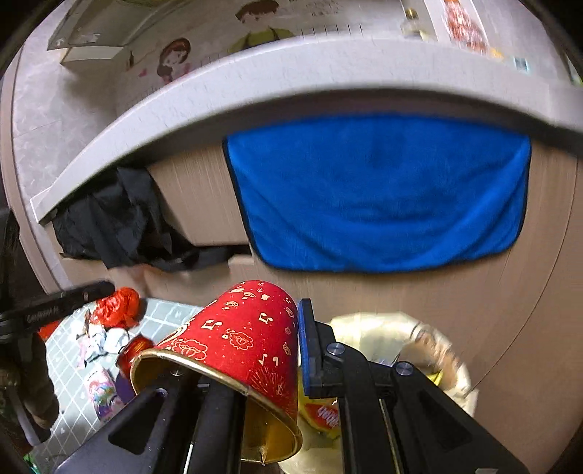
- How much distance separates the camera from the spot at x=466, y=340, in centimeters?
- 28.8 centimeters
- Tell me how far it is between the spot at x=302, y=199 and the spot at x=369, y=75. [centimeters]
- 13.9 centimeters
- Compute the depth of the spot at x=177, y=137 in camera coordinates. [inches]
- 8.8 inches
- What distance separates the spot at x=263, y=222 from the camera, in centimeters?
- 24.7 centimeters
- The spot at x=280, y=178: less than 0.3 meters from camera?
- Yes
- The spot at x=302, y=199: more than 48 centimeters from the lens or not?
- No
